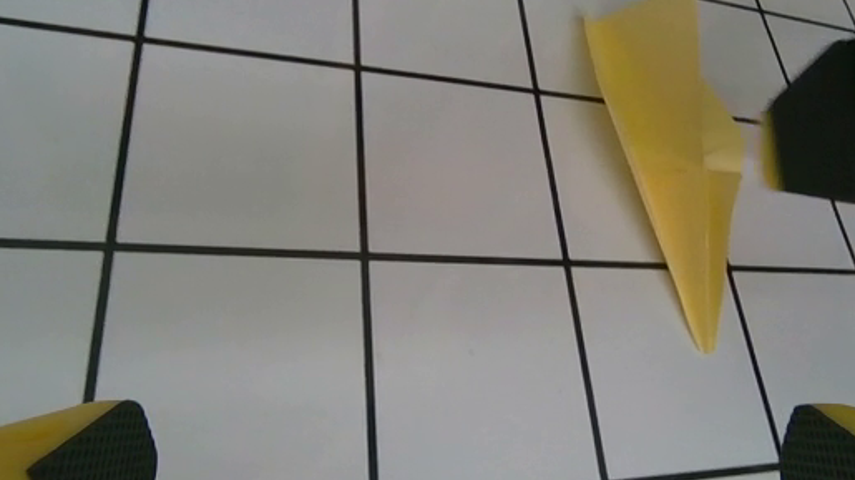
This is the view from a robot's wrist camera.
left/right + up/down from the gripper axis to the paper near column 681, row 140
119 millimetres to the right and 61 millimetres down
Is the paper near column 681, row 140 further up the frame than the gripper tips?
yes
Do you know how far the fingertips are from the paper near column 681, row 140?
299 millimetres
